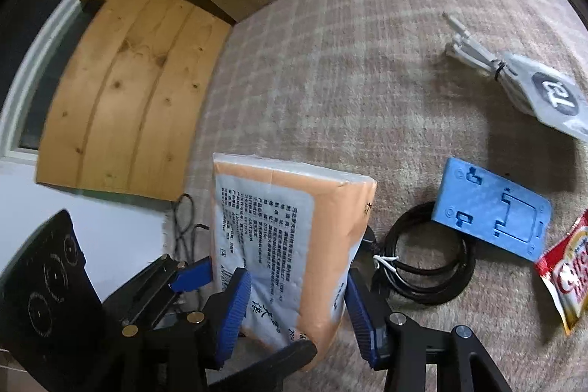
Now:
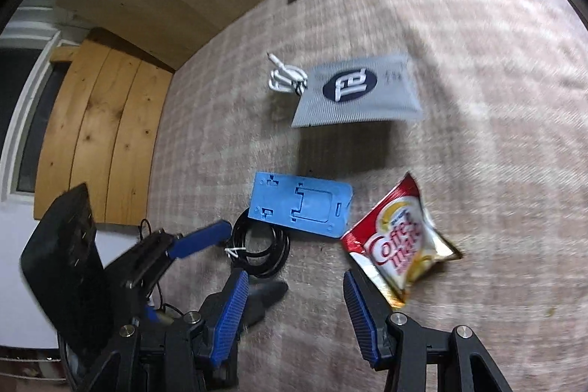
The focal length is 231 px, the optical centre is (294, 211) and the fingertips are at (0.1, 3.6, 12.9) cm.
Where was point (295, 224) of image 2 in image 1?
[497, 239]
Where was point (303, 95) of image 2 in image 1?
[518, 82]
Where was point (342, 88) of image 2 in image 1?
[553, 95]
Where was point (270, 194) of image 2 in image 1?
[471, 194]
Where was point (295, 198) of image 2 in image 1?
[501, 206]
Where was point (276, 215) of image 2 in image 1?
[475, 224]
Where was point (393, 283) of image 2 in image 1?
[571, 311]
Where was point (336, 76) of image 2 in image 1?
[538, 76]
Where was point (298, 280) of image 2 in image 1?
[473, 309]
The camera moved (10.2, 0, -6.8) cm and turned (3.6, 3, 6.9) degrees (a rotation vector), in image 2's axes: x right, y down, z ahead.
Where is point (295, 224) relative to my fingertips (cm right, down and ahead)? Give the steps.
Same point in image 1: (497, 239)
Lens distortion: too large to triangulate
Estimated depth ≈ 15.7 cm
Right of the camera = (x − centre x) × depth ÷ focal length = (295 − 294) × 15.7 ÷ 231 = 0.1 cm
Down from the camera = (y − centre y) × depth ÷ focal length = (224 − 211) × 15.7 ÷ 231 = 0.9 cm
From the fingertips = (right, down, depth) − fingertips = (0.1, 0.9, 15.7) − (0.1, 3.6, 12.9) = (0.0, -2.7, 2.8) cm
Between the fingers? no
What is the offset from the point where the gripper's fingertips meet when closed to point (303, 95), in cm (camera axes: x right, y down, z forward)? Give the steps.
Same point in image 1: (518, 82)
Lens distortion: too large to triangulate
Estimated depth ≈ 14.3 cm
Right of the camera ≈ 0.6 cm
Down from the camera ≈ -7.9 cm
From the fingertips = (right, down, depth) − fingertips = (0.6, -7.9, 14.3) − (0.1, 3.6, 12.9) = (0.5, -11.5, 1.4) cm
Between the fingers? no
